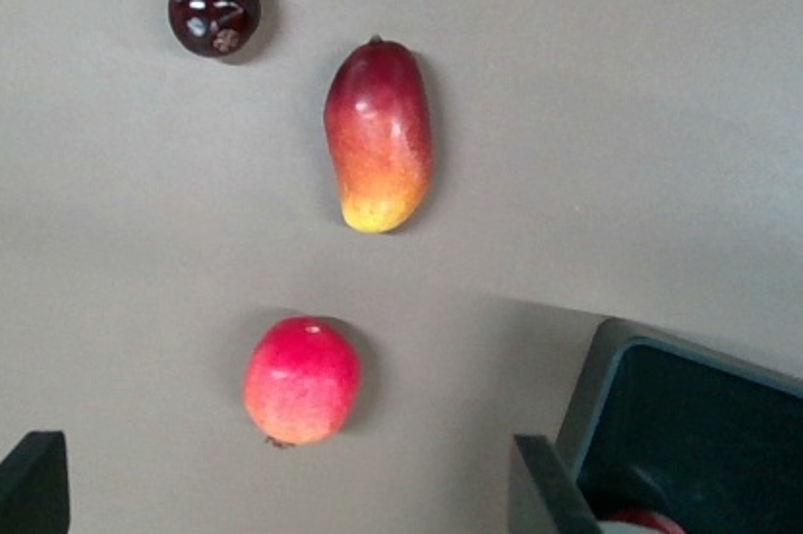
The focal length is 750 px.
Is the round fruit at pixel (215,2) left or right of the robot hand? -> left
teleop check: sideways distance from claw to the mango-like fruit at pixel (378,124)? Round it. -> right 4 cm
Project the fingertip-to-mango-like fruit at pixel (378,124) vector onto the approach axis: how long is it? Round it. -> 30 cm
in gripper frame, up/down to the round fruit at pixel (215,2)? Round it. -> up 15 cm
How far forward along the approach axis does the round fruit at pixel (215,2) sit relative to the gripper's fingertips? Round it. -> 33 cm
Up-down offset from the TCP line to the mango-like fruit at pixel (378,124), per the wrist camera? Round it. -> up 8 cm
my fingertips and the red fruit at pixel (300,384): how far apart? Round it. -> 30 cm
